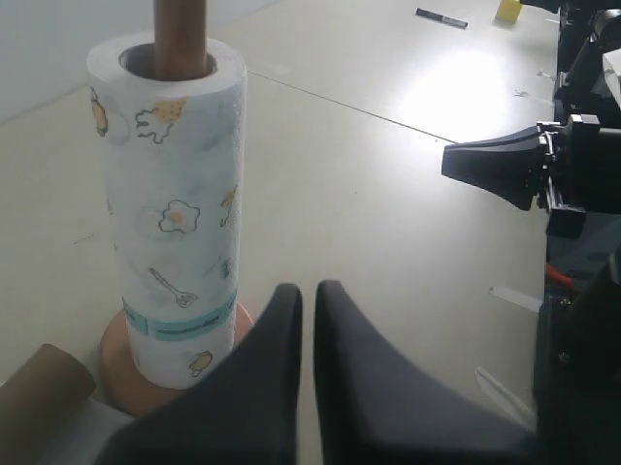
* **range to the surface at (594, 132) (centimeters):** 33.4
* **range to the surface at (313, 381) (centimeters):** 41.9
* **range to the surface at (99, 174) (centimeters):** 57.9
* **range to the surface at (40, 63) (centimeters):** 64.0
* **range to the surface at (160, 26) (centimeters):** 22.9
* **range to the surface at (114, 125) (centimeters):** 23.3
